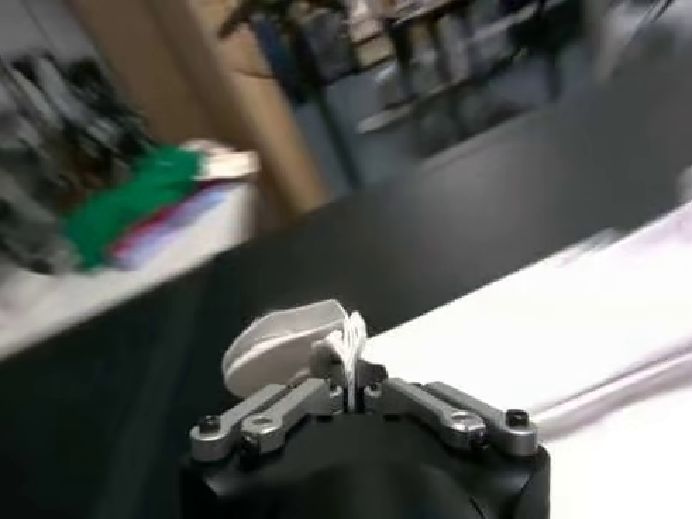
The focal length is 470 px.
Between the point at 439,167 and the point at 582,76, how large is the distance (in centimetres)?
267.3

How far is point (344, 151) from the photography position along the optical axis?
1.45m

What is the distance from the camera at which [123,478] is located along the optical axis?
0.34 meters

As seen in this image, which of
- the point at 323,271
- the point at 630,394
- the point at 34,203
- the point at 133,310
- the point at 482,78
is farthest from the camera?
the point at 482,78

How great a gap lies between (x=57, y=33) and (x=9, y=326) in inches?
208.63

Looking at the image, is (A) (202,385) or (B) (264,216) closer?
(A) (202,385)

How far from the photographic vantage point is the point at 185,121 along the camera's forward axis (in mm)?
1449

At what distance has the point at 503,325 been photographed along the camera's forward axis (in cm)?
30.0

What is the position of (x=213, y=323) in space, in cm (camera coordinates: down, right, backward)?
(6.6, -13.6, -46.9)

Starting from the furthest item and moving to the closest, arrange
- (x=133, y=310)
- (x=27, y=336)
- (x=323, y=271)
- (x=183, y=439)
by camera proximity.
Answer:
(x=27, y=336) → (x=133, y=310) → (x=323, y=271) → (x=183, y=439)

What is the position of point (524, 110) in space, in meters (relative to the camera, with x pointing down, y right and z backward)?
(-0.838, 1.008, -2.639)

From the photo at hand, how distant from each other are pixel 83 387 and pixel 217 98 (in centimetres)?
81.6

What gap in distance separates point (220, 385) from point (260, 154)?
2.293ft

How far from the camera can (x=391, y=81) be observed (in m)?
3.87

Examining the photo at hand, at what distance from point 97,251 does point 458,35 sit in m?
3.39

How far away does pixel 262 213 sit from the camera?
116.6 centimetres

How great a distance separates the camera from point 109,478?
0.34m

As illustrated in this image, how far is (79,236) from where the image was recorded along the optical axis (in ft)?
2.70

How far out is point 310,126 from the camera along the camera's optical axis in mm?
4396

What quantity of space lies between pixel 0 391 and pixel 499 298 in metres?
0.59

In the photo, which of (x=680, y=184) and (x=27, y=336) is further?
(x=27, y=336)

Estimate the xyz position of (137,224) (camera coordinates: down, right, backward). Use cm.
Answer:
(-6.0, -36.1, -78.7)

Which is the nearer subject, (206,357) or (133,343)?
(206,357)
